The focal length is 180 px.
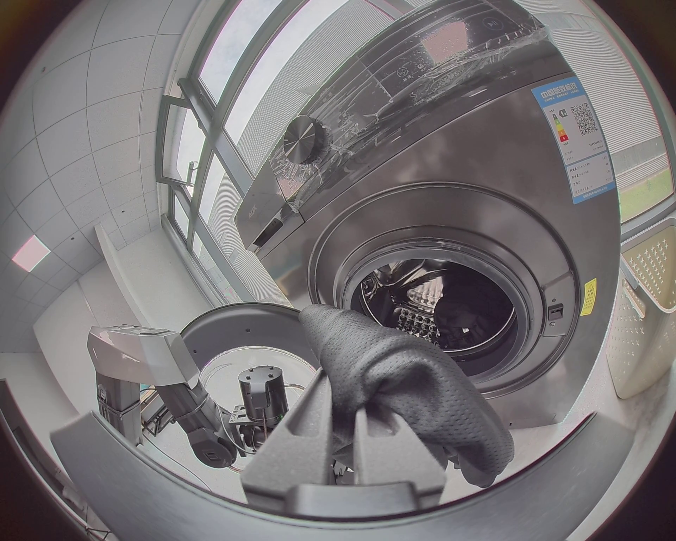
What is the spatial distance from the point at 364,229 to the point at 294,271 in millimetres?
182

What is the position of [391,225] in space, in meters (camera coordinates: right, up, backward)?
(0.064, 0.054, -0.214)

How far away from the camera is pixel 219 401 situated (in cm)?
30.3

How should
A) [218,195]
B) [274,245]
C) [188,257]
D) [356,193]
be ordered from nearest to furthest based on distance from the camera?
[356,193], [274,245], [218,195], [188,257]

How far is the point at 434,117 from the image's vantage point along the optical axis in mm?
120

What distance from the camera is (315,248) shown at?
0.961 feet

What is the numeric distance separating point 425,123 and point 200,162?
2344 mm

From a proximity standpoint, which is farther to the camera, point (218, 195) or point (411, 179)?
point (218, 195)

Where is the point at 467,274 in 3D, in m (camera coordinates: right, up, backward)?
(0.345, -0.012, -0.430)

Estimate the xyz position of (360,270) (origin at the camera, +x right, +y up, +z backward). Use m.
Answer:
(0.033, -0.001, -0.271)

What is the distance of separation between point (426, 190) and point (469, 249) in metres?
0.081

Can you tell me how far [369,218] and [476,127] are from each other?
15.1 centimetres

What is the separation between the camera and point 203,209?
204.3 cm

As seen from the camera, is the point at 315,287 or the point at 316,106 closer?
the point at 316,106

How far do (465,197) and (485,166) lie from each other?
0.036 meters

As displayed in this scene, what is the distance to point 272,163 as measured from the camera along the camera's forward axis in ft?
0.798

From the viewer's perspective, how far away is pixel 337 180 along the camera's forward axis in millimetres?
204

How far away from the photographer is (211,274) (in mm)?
3054

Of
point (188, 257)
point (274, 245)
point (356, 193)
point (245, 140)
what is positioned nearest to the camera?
point (356, 193)

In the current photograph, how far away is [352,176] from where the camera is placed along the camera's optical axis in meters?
0.194

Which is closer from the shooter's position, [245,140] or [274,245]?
[274,245]

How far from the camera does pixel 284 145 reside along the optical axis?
0.201 meters

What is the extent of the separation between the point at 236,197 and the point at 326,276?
1698 millimetres
